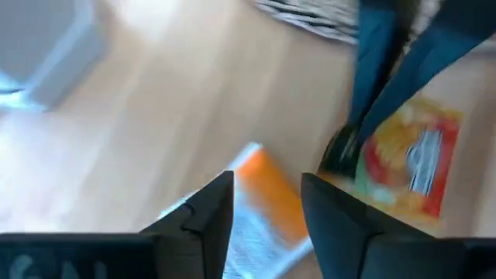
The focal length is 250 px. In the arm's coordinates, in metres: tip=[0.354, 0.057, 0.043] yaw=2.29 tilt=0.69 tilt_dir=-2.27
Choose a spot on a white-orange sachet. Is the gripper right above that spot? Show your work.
White-orange sachet: pixel (267, 203)
Where the gripper would land: (275, 194)
Gap right in the image ≈ -0.005 m
Gap up in the image ≈ -0.005 m
Image right, in the arm's axes = (cos(yaw), sin(yaw)) = (cos(2.29), sin(2.29)) = (-0.659, 0.752)
Image up, in the arm's axes = (-sin(yaw), cos(yaw)) = (-0.752, -0.659)
Move = gap right × image right + gap up × image up = -0.005 × (-0.659, 0.752) + (-0.005) × (-0.752, -0.659) = (0.007, 0.000) m
Target = tip + move = (0.354, 0.057) + (0.007, 0.000) = (0.361, 0.057) m
Length of the move = √(0.007² + 0.000²) = 0.007 m
Lined up (within 0.02 m)? 0.007 < 0.02, so yes
